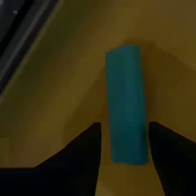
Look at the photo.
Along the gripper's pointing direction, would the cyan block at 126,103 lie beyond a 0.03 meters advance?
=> Nope.
